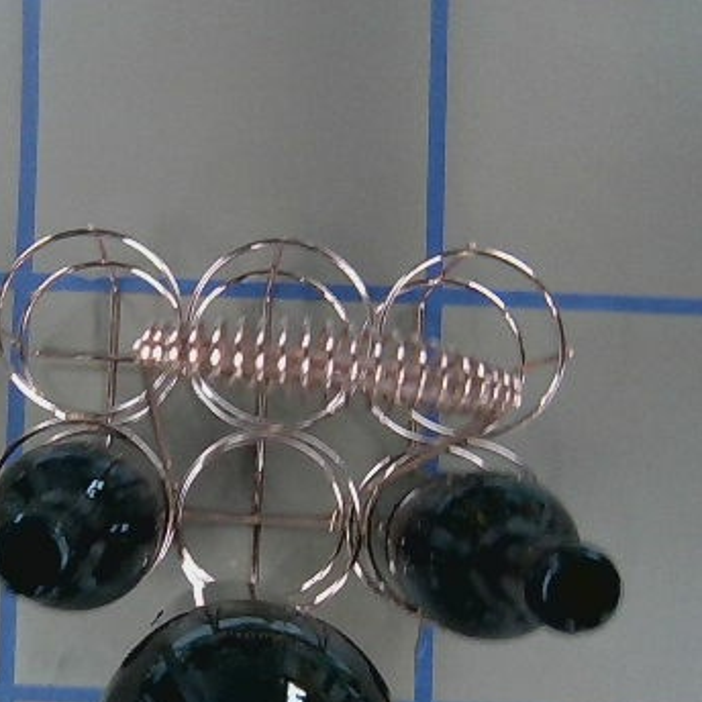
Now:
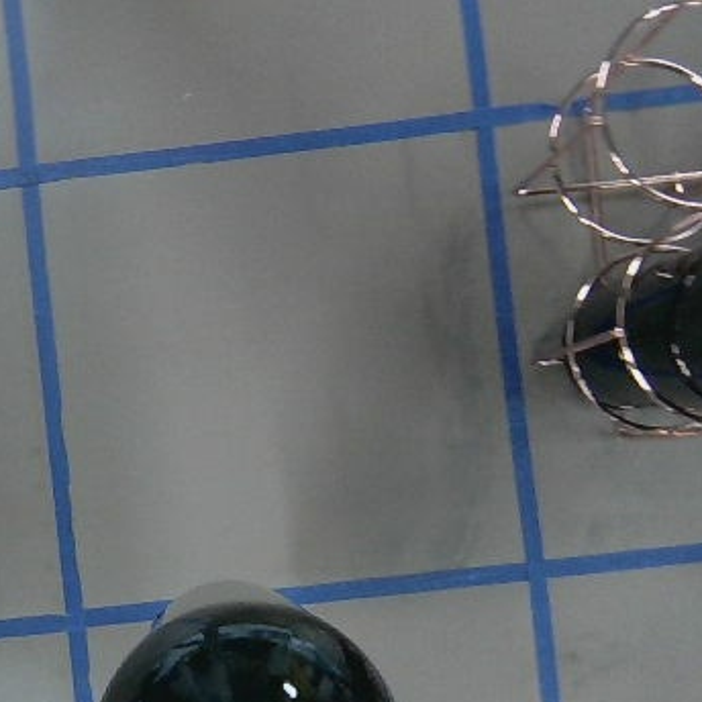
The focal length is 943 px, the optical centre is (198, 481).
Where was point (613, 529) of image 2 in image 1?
[79, 666]
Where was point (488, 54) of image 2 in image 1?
[36, 223]
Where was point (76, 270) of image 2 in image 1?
out of view
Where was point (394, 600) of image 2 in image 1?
out of view
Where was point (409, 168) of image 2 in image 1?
out of view
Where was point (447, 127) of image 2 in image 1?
out of view
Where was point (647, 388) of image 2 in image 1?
hidden
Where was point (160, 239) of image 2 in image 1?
out of view
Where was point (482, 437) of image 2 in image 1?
out of view
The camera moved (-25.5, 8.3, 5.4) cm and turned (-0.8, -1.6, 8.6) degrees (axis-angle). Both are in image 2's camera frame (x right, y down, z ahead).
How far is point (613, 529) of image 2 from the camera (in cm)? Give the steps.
Match in image 1: (79, 666)
Lens distortion: small
With the camera's turn undone = (79, 666) rotated by (0.8, 1.6, -8.6) degrees = (134, 666)
Disparity in x = 134 - 613 = -479 px
Pixels from centre = 134 - 198 = -64 px
Depth = (focal length * move right - pixels from centre * move ahead) / disparity = (943 * (-25.5) - (-64) * 5.4) / (-479) = (-24046.5 - (-345.6)) / (-479) = -23700.9 / (-479) = 49.5 cm
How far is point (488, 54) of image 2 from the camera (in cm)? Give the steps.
Match in image 1: (36, 223)
Lens distortion: small
With the camera's turn undone = (36, 223) rotated by (0.8, 1.6, -8.6) degrees = (25, 235)
Disparity in x = 25 - 488 = -463 px
Pixels from centre = 25 - 198 = -173 px
Depth = (focal length * move right - pixels from centre * move ahead) / disparity = (943 * (-25.5) - (-173) * 5.4) / (-463) = (-24046.5 - (-934.2)) / (-463) = -23112.3 / (-463) = 49.9 cm
